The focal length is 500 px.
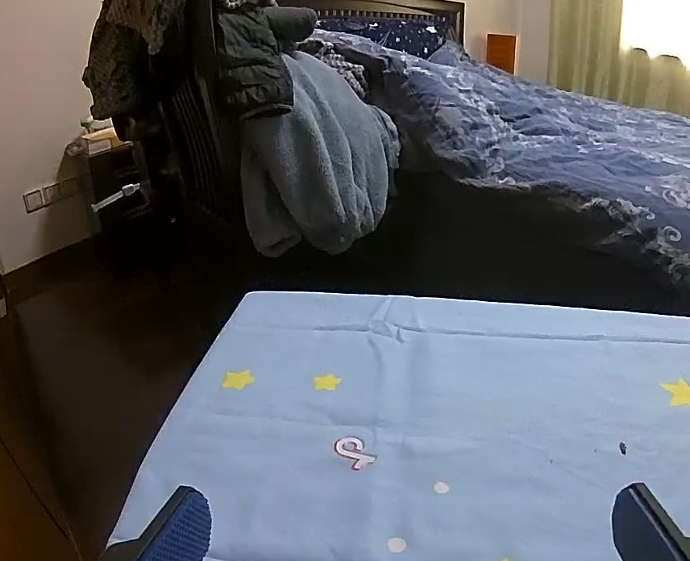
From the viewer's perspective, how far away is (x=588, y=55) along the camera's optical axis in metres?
2.982

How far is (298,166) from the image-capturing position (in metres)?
0.800

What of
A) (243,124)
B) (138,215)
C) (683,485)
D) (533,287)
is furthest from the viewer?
(138,215)

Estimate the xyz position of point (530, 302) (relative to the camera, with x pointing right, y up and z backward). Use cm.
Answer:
(34.5, -3.6, -87.7)

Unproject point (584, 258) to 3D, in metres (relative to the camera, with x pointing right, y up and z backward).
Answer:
(0.396, 0.045, -0.760)

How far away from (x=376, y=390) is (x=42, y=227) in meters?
2.028

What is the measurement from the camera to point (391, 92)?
1000mm

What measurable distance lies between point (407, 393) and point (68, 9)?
217.9 cm

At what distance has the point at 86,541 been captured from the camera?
82.8 centimetres

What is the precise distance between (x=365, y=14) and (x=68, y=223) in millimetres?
1815

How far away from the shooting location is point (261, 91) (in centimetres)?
74.9

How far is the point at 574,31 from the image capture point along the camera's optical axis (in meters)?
2.994

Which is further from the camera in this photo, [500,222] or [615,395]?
[500,222]

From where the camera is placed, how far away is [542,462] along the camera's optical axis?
31.8cm

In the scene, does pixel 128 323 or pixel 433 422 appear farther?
pixel 128 323

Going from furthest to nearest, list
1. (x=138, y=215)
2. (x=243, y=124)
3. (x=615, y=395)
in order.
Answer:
(x=138, y=215)
(x=243, y=124)
(x=615, y=395)

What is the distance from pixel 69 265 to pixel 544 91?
2427 mm

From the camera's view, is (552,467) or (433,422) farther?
(433,422)

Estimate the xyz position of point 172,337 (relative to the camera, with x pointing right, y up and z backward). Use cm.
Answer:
(-54.5, -16.3, -148.1)

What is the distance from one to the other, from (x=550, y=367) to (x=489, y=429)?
106mm

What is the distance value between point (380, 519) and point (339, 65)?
0.956 meters

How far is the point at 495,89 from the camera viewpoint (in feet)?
3.675

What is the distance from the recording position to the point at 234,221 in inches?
34.78
